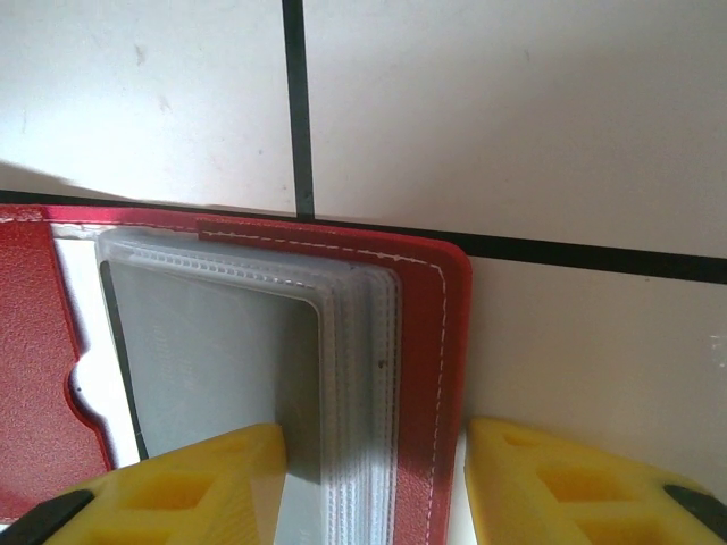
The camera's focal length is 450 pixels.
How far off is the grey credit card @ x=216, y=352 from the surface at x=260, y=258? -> 0.9 in.
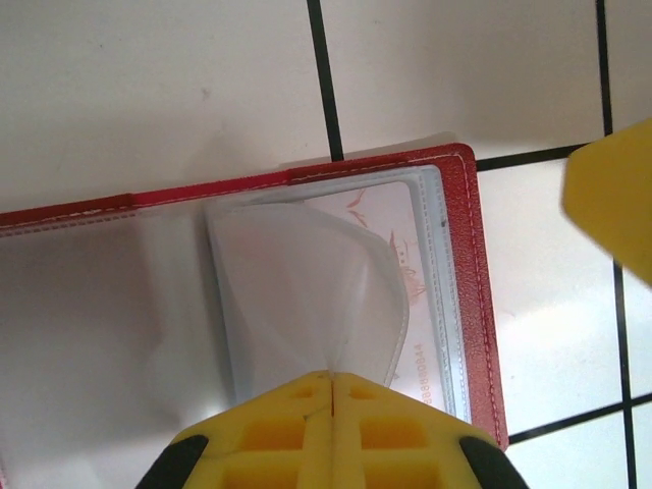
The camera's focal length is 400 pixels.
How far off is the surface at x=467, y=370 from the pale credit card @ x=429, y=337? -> 0.8 in.
